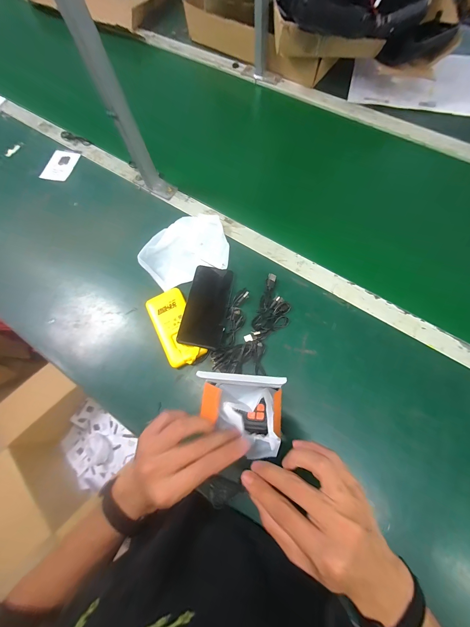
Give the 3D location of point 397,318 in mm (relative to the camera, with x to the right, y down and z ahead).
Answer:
(283, 10, 455)

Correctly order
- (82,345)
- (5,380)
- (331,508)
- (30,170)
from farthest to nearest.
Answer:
(5,380) > (30,170) > (82,345) > (331,508)

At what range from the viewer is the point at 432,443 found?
0.383 meters

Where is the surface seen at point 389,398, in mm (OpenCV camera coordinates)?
(241, 132, 406)

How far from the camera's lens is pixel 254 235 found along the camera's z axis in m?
0.532

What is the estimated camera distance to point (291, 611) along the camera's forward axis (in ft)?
0.905

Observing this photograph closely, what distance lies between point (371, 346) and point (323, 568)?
31.4cm

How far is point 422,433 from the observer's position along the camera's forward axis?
1.270ft

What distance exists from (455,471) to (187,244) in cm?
55.8

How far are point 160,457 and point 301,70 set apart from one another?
0.853 m

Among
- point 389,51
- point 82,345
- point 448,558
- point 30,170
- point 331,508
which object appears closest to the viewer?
point 331,508

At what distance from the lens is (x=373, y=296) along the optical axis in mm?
469

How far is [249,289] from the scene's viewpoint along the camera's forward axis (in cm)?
48.7

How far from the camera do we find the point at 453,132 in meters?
0.585

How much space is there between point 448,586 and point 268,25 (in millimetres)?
1041

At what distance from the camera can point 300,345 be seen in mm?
450

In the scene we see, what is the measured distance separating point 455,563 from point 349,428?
0.625 feet

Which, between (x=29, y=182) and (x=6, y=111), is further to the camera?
(x=6, y=111)

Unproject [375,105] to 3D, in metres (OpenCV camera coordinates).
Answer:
(0.334, -0.493, 0.620)

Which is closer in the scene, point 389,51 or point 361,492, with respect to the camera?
point 361,492

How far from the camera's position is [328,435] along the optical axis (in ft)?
1.349

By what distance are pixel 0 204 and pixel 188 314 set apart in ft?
1.713

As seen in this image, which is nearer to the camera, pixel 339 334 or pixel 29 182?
pixel 339 334
